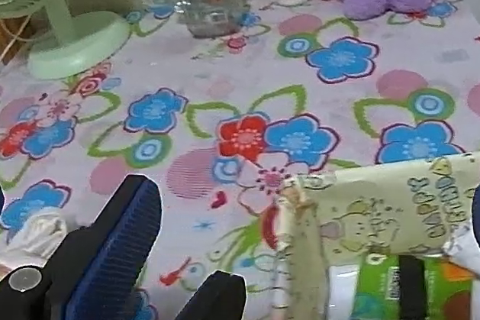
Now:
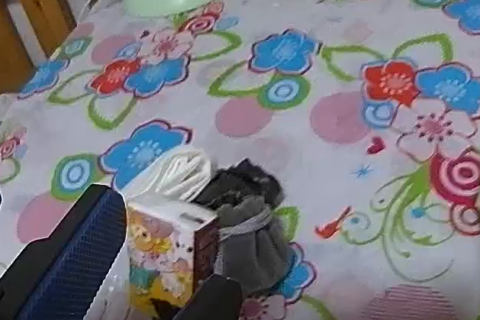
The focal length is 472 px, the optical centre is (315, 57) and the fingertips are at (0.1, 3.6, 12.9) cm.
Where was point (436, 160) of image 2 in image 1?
[270, 212]
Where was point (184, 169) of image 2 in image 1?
[45, 229]
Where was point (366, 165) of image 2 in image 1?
[208, 219]
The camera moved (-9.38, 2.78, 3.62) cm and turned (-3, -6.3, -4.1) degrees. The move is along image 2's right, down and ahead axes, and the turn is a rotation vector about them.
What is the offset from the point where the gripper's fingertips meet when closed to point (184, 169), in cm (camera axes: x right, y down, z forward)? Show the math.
Match in image 1: (45, 229)
Lens distortion: too large to triangulate
Estimated depth ≈ 28.1 cm
Right of the camera ≈ -8.2 cm
Down from the camera ≈ 7.0 cm
Offset = (right, down, depth) − fingertips = (-8.2, 7.0, 28.1) − (0.1, 3.6, 12.9) = (-8.3, 3.4, 15.2) cm
Between the fingers? no
